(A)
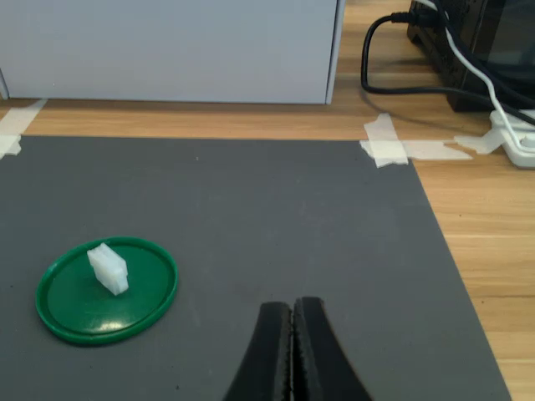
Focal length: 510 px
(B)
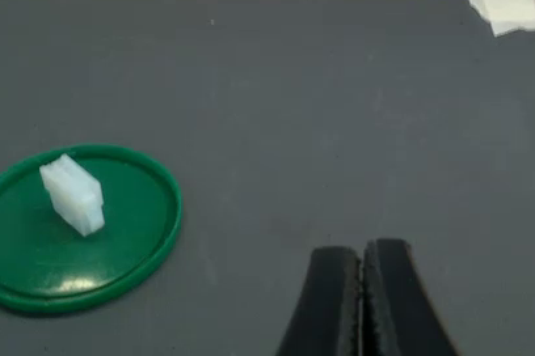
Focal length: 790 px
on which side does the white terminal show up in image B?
left

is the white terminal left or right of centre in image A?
left

